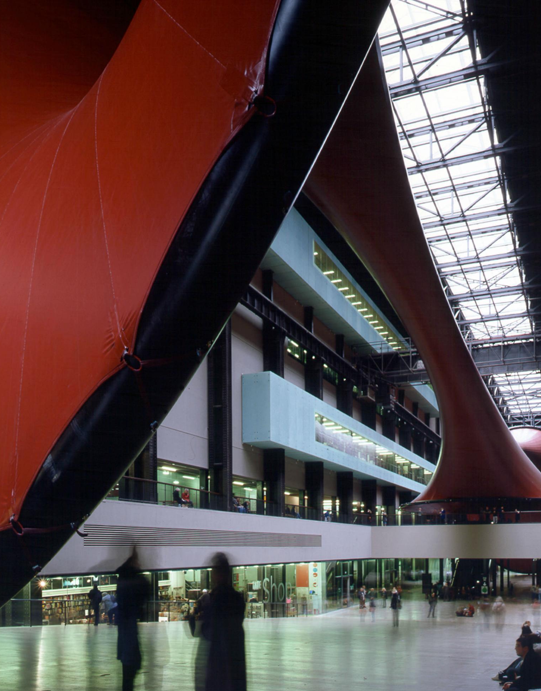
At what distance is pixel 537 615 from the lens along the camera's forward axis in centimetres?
2761

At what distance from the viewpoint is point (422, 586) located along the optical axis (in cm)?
4450

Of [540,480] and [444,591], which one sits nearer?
[540,480]

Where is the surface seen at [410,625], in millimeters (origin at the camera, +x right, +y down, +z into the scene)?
(4420, 8836, 23258)

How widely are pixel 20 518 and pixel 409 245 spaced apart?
20.3 feet

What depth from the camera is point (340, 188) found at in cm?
641

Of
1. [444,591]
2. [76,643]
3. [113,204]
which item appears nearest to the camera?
[113,204]

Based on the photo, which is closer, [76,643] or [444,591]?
[76,643]

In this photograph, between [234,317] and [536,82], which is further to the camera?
[234,317]

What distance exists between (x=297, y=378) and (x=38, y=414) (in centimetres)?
3395

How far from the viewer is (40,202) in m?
3.04

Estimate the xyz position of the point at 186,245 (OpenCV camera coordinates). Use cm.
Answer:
(-28, -33, 241)

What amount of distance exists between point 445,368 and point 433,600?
16206 mm

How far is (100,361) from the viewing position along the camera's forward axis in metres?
2.64

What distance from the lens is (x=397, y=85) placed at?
21257 mm

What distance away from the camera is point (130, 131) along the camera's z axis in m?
2.63

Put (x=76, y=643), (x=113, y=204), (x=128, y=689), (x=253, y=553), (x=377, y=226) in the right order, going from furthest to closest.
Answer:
(x=253, y=553) → (x=76, y=643) → (x=377, y=226) → (x=128, y=689) → (x=113, y=204)

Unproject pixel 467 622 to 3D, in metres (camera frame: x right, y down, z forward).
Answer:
(6.55, 9.23, 24.48)

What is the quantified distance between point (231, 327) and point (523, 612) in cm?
1606

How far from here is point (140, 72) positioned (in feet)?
8.71

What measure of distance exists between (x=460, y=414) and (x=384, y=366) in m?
25.6

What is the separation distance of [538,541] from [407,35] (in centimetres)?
2118

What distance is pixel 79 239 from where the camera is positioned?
9.07 feet
